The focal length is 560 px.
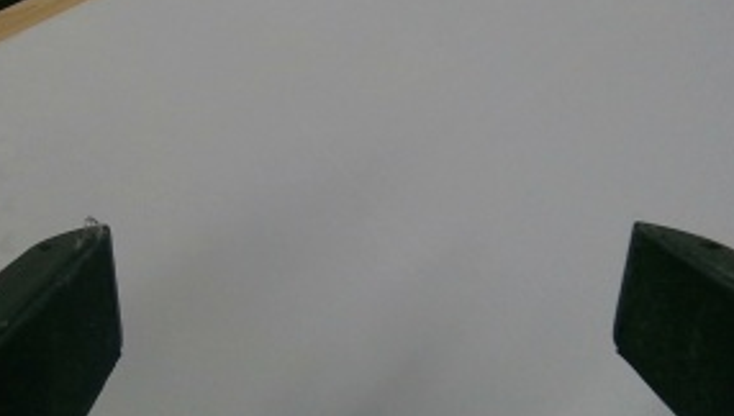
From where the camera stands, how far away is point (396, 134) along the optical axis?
0.234 metres

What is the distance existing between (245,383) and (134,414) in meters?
0.035

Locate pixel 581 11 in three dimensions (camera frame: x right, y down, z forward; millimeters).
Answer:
(101, -94, 279)

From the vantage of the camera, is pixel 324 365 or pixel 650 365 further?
pixel 324 365

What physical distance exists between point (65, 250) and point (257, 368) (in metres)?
0.105

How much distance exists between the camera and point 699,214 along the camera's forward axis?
20.0 cm

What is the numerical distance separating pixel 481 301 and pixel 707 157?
0.340 feet

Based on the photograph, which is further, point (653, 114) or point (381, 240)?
point (653, 114)

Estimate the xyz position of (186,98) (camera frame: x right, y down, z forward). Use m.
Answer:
(-0.087, -0.053, 0.260)

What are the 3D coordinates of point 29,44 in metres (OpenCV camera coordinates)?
(-0.196, -0.095, 0.303)

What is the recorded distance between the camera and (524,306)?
7.12 inches

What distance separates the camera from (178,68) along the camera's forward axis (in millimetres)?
277

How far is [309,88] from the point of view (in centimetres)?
25.8

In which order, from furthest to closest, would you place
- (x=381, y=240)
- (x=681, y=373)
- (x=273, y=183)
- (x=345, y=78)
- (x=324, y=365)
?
(x=345, y=78), (x=273, y=183), (x=381, y=240), (x=324, y=365), (x=681, y=373)

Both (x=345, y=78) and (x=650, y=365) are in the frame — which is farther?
(x=345, y=78)

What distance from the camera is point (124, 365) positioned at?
17.4 centimetres

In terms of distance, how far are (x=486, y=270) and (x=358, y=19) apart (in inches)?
6.39

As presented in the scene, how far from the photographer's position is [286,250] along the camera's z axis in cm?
20.0

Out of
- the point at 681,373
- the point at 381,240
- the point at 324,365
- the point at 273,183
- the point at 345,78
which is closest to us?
the point at 681,373

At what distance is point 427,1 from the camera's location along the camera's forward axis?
0.296 m

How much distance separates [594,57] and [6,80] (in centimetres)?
29.6

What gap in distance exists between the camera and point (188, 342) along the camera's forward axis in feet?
0.585

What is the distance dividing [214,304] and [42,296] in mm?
124
